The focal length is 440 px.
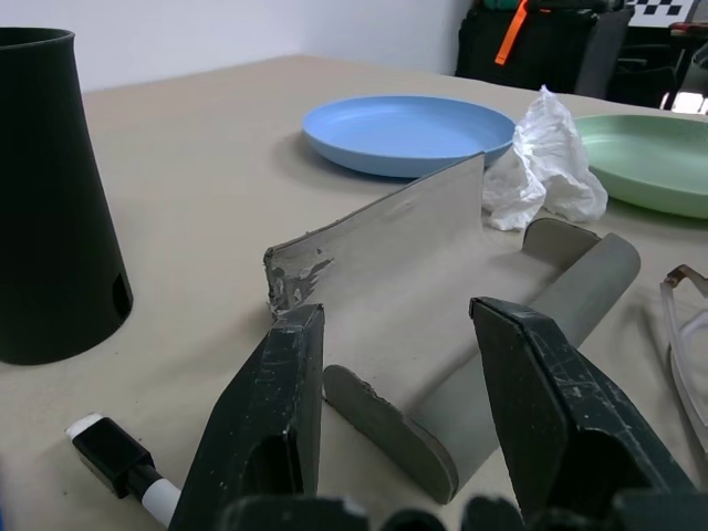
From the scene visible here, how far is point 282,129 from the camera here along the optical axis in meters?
0.42

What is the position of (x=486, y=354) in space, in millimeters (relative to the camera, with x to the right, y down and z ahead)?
(33, 21, 108)

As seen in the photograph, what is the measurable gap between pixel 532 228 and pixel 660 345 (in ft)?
0.25

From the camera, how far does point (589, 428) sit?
0.06 m

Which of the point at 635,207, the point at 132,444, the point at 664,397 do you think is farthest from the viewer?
the point at 635,207

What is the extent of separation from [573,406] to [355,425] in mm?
96

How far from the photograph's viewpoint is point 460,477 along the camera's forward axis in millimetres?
117

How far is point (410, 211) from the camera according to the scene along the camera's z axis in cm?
19.4

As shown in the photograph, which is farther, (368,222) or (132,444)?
(368,222)

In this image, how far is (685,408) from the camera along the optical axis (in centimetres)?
15.3

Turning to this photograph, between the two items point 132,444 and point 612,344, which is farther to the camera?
point 612,344

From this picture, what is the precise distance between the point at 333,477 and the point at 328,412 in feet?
0.08

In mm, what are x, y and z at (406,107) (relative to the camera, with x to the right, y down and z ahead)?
(55, -164, 445)

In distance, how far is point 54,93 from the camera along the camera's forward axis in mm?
142

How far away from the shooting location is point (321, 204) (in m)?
0.29

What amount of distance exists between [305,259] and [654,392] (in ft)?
0.46

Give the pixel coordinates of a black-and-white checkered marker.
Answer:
[664,8]

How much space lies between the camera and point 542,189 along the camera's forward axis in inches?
9.90
